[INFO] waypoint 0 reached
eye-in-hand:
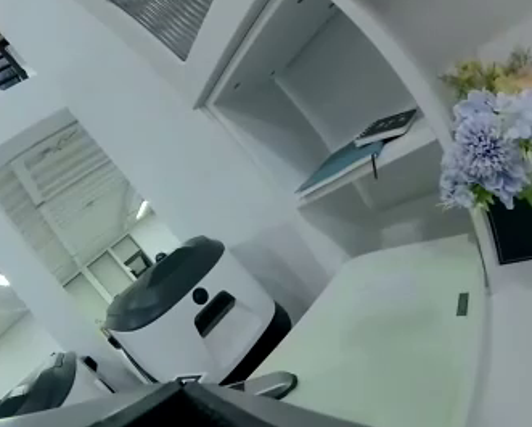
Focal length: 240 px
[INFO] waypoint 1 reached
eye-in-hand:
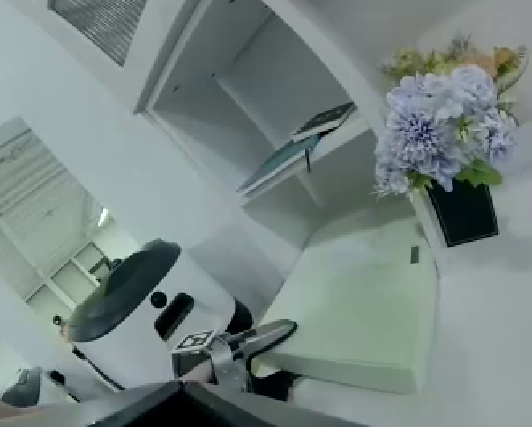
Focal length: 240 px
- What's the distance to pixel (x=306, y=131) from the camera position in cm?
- about 38.7 cm
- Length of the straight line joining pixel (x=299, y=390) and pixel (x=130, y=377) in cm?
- about 56.8 cm
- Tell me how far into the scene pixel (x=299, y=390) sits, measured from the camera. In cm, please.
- about 29.3 cm
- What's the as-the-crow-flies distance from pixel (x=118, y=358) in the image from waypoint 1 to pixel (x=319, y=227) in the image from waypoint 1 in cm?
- about 66.8 cm
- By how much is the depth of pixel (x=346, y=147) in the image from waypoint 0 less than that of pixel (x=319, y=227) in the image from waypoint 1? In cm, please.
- 10.6 cm
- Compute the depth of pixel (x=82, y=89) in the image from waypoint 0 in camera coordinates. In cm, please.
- about 108.5 cm
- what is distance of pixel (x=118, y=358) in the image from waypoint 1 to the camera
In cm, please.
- about 53.1 cm
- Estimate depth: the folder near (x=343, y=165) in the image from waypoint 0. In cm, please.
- about 38.5 cm
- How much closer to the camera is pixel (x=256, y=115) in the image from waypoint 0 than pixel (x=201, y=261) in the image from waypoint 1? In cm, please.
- 63.5 cm
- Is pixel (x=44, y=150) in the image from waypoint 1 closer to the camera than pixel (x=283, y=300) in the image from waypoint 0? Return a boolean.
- false
